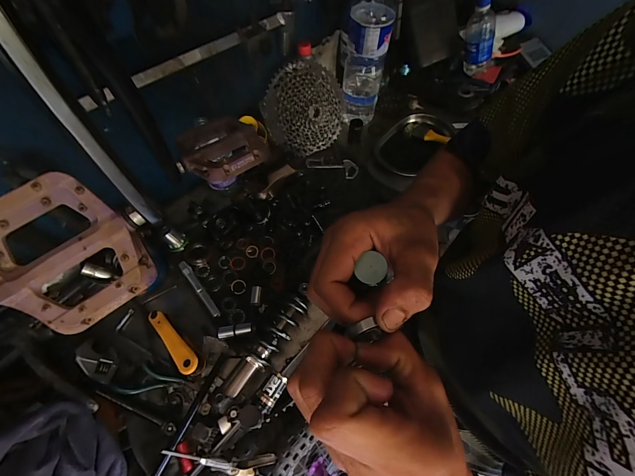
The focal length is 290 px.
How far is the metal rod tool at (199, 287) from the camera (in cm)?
53.4
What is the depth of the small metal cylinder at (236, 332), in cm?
49.1
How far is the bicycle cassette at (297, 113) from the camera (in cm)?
64.6
